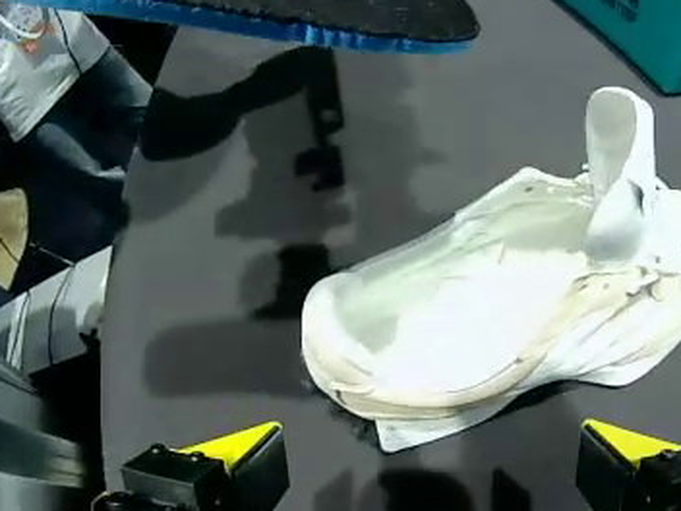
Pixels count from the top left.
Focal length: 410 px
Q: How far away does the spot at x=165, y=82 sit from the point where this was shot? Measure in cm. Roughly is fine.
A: 57 cm, roughly.
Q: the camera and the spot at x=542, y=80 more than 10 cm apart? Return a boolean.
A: True
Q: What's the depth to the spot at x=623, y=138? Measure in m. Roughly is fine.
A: I'd say 0.12 m.
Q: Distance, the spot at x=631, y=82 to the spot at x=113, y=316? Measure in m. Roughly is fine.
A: Straight line: 0.59 m.
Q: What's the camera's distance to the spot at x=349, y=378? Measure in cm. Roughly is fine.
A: 16 cm, roughly.
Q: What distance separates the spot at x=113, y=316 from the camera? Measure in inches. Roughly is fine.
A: It's about 14 in away.
